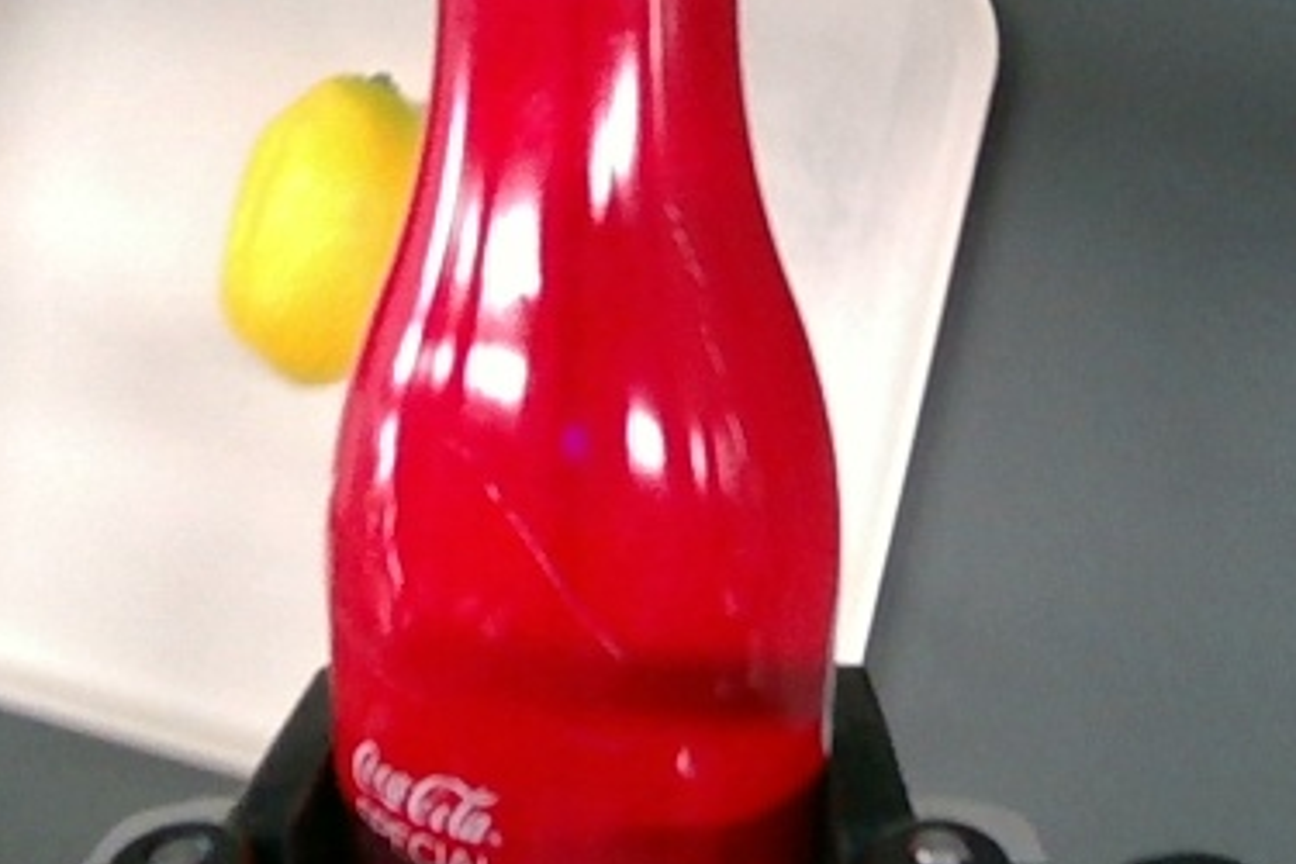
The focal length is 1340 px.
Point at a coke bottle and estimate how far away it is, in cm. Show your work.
Position in the image: (585, 412)
Endpoints: (357, 376), (817, 376)
Size in pixels = 817 - 357 = 460 px
Real size ~ 3.9 cm
Depth = focal length * real size / size in pixels = 1340 * 3.9 / 460 = 11.4 cm
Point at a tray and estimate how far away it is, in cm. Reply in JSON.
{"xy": [53, 70], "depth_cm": 38.0}
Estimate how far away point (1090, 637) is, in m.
0.345
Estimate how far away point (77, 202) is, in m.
0.379
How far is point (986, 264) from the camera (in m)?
0.348
